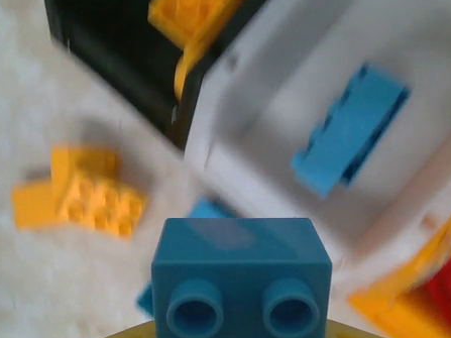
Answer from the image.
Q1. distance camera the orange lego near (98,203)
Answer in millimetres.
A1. 244 millimetres

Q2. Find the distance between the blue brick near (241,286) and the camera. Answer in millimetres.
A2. 70 millimetres

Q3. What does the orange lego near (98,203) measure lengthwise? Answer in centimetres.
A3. 4.7 centimetres

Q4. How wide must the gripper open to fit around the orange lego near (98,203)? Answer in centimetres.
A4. 3.3 centimetres

